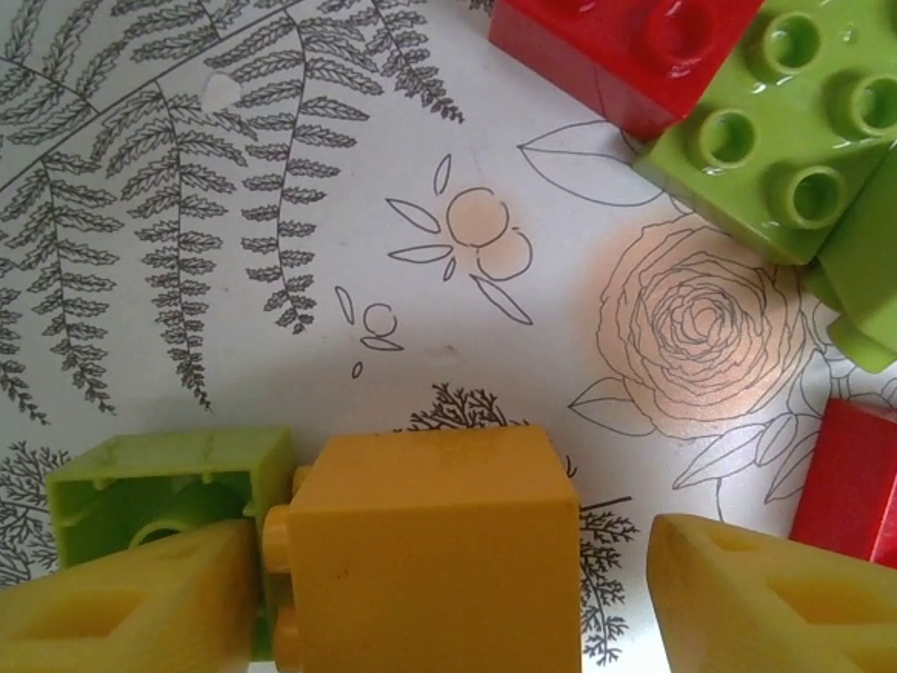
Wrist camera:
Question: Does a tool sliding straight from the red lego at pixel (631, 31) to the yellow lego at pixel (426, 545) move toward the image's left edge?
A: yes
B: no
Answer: A: yes

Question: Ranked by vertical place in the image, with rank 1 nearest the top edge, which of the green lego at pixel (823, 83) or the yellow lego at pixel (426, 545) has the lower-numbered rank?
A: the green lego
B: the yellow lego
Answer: A: the green lego

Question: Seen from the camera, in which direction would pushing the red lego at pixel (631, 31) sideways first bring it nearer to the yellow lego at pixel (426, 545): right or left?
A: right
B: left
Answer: B: left

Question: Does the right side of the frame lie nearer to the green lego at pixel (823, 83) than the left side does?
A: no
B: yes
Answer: B: yes

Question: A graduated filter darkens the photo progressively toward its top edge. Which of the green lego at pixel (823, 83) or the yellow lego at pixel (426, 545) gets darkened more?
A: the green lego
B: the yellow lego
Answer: A: the green lego

